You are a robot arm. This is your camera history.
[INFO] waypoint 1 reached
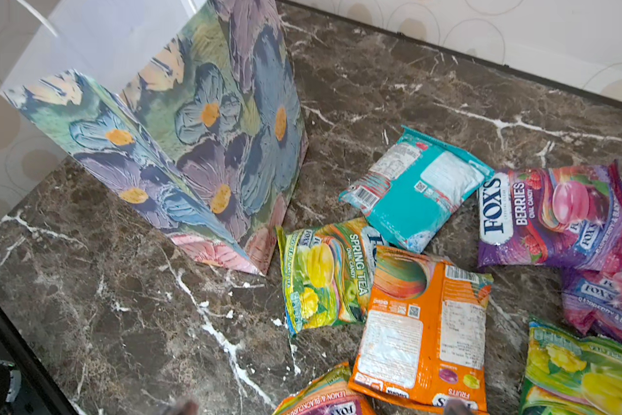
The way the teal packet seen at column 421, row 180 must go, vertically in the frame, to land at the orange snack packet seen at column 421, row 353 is down.
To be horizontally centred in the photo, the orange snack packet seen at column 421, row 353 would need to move left.
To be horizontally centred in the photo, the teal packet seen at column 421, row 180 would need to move left.
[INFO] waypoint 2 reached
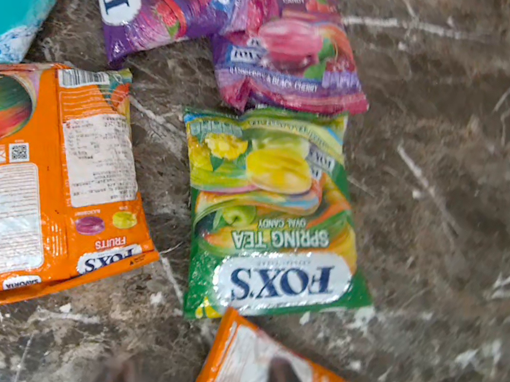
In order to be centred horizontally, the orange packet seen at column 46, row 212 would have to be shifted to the right.
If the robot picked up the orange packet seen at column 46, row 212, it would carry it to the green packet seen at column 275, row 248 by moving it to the right in the frame.
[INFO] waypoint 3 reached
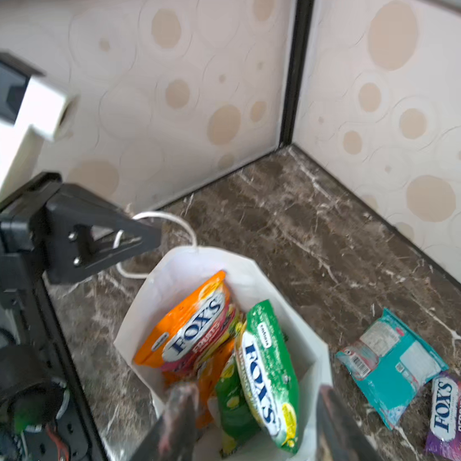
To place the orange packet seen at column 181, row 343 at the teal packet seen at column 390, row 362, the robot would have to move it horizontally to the right in the image.
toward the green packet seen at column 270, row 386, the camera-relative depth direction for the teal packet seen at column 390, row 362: closer
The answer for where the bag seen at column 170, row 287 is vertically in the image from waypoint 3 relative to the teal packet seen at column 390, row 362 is up.
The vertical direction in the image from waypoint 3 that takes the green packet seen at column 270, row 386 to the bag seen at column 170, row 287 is up.
